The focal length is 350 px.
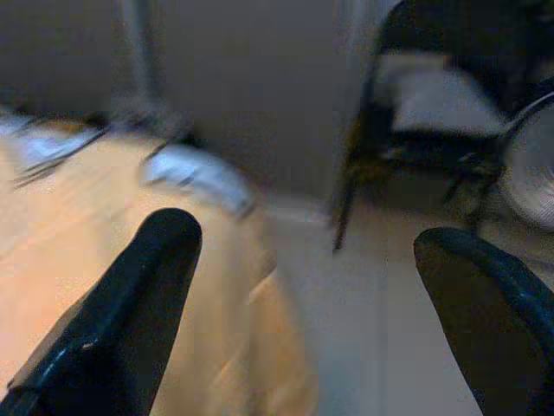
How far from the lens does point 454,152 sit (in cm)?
90.7

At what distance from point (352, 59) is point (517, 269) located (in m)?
0.945

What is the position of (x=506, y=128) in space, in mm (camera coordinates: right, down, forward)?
(642, -228, 1004)

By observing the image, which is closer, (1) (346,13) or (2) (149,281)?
(2) (149,281)

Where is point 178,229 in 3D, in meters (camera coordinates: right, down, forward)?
(-0.026, 0.005, 0.089)

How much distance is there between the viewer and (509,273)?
71 mm

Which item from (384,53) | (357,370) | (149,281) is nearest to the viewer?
(149,281)

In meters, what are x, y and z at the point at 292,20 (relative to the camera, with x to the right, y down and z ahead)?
(0.029, -0.485, 0.909)

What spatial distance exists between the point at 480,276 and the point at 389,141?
3.040 feet

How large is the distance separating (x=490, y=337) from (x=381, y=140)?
932mm

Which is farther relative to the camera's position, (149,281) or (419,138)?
(419,138)

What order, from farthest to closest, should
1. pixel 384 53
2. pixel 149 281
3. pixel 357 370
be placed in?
pixel 384 53, pixel 357 370, pixel 149 281

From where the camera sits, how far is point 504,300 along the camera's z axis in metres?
0.069

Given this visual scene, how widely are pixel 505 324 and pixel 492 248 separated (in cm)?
2.1

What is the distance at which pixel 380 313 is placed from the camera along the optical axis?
0.919 m

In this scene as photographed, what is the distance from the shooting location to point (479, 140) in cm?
91.1

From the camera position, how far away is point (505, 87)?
101.4cm

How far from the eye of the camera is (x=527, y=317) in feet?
0.209

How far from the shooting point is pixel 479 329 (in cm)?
7.7

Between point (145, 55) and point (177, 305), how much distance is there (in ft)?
3.614

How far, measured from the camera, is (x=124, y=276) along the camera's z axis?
69mm

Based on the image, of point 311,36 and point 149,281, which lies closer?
point 149,281

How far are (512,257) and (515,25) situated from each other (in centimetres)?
114.0
